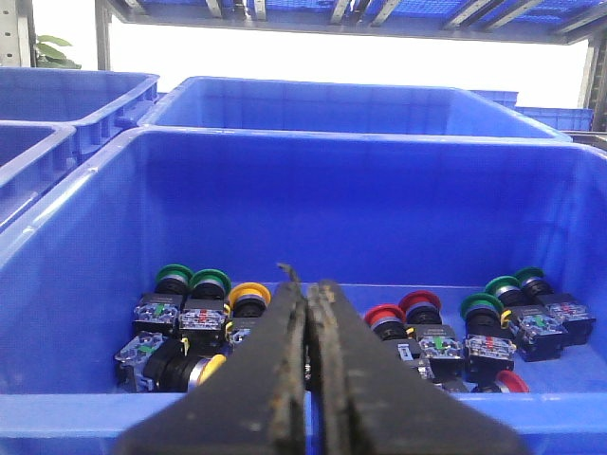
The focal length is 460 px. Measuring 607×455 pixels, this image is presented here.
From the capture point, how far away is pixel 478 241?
0.467 meters

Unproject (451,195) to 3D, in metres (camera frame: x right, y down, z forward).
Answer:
(0.141, -0.010, 0.445)

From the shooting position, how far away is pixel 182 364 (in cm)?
33.2

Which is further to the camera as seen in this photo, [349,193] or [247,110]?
[247,110]

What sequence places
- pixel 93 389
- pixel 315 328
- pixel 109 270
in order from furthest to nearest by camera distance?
pixel 109 270 > pixel 93 389 > pixel 315 328

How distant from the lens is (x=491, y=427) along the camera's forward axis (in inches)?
2.30

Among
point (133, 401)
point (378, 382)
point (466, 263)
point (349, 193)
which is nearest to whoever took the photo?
point (378, 382)

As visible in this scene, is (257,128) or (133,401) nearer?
(133,401)

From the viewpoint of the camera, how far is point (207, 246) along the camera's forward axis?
45.4 centimetres

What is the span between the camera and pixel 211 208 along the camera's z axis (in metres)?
0.438

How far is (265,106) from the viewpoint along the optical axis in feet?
2.418

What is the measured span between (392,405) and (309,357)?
56 mm

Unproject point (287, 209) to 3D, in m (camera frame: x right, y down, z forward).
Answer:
(-0.016, 0.002, 0.442)

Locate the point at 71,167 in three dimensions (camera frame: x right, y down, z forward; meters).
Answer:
(-0.201, -0.034, 0.405)

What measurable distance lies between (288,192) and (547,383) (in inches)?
10.46

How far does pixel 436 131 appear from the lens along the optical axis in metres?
0.761

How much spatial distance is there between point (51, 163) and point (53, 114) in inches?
15.69

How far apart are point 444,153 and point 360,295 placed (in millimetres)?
160

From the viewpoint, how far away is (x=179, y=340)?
0.352m

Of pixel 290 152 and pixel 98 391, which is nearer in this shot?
pixel 98 391

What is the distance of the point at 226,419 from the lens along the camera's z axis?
0.060 metres

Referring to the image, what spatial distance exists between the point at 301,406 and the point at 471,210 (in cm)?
40.0

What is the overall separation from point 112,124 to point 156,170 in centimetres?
12.5
